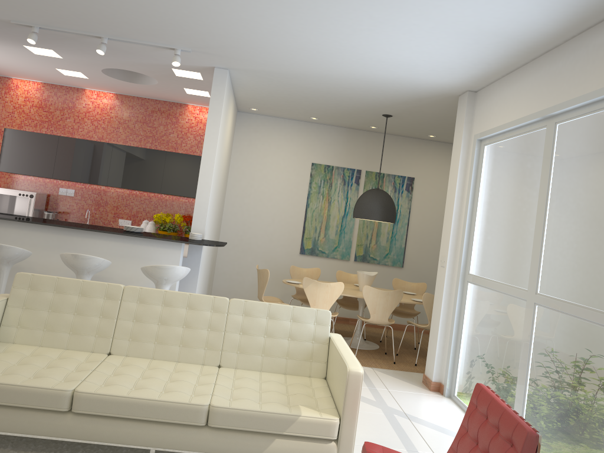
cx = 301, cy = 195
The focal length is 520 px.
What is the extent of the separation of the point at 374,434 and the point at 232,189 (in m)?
5.09

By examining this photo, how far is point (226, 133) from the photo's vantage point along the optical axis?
6913 mm

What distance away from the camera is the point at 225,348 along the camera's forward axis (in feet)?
12.5

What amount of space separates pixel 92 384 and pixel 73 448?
0.45 meters

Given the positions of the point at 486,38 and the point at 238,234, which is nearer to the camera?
the point at 486,38

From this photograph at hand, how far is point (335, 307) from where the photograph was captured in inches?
335

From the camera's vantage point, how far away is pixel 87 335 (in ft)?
12.3

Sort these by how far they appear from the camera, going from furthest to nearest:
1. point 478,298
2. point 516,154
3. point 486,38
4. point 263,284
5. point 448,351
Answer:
point 263,284 > point 448,351 > point 478,298 > point 516,154 > point 486,38

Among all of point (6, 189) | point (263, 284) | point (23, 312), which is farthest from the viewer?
point (6, 189)

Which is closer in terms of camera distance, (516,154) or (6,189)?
(516,154)

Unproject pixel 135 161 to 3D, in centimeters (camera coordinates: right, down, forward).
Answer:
(-254, -53, 800)

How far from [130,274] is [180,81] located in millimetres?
2905

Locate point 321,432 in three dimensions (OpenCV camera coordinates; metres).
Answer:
(0.12, 1.40, 3.09)

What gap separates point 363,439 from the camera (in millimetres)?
3948

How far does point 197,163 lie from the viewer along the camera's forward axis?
808 cm

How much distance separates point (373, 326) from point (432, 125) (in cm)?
338

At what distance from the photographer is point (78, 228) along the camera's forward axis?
5.12 meters

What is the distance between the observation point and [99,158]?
796 cm

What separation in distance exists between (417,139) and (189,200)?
3902mm

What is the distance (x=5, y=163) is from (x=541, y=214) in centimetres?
740

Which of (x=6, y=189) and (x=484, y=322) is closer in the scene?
(x=484, y=322)

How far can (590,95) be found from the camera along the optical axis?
3.55 m

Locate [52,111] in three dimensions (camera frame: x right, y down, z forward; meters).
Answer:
(-3.95, -1.33, 8.27)
